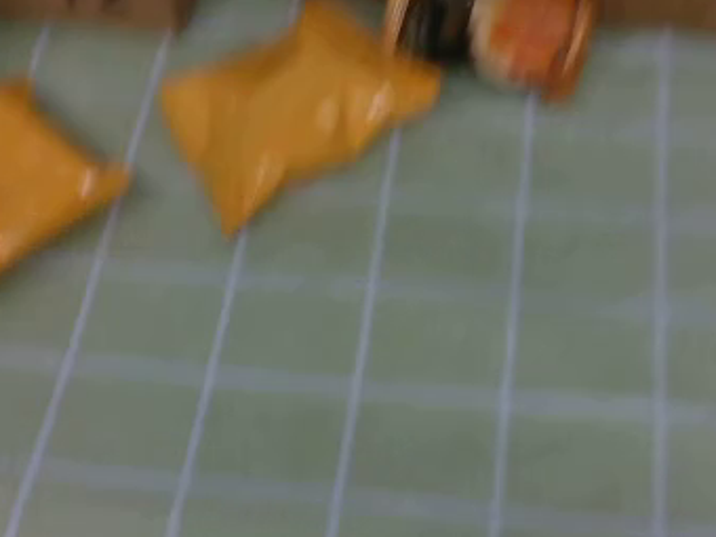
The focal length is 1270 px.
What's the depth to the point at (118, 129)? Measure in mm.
Somewhere near 478 mm.
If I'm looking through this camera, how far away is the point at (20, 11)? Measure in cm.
It's roughly 50.8 cm from the lens.
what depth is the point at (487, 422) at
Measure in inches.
About 15.7 in from the camera.
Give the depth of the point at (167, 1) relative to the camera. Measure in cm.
About 49.3 cm.
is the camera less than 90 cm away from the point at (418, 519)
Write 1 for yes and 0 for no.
1
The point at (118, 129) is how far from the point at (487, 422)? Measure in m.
It's about 0.182 m.
